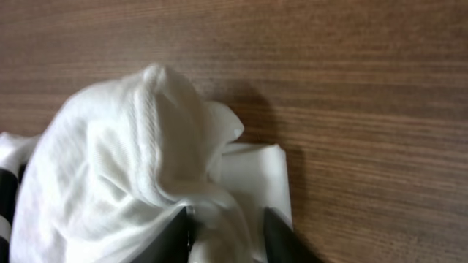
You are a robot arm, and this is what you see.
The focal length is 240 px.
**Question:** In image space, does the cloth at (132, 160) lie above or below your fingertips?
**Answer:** above

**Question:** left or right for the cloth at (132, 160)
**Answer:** left

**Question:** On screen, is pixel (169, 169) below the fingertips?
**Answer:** no

